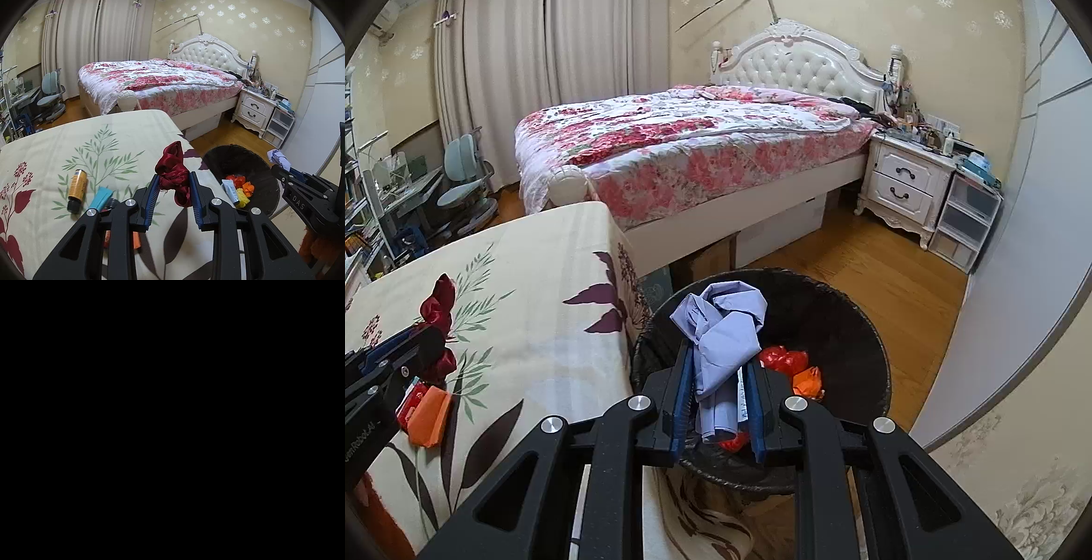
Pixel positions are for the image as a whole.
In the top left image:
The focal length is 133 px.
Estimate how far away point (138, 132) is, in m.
0.314
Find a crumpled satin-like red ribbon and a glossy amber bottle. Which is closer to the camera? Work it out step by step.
Crumpled satin-like red ribbon: pixel (172, 172), depth ≈ 11.8 cm
Glossy amber bottle: pixel (77, 190), depth ≈ 15.0 cm
Comparison: 11.8 < 15.0
Closer to the camera: crumpled satin-like red ribbon
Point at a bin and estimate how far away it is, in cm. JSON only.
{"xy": [265, 172], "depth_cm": 36.8}
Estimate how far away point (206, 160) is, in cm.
37.9
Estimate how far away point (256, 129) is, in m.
1.612
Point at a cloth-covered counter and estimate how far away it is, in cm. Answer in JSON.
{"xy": [129, 129], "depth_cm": 31.9}
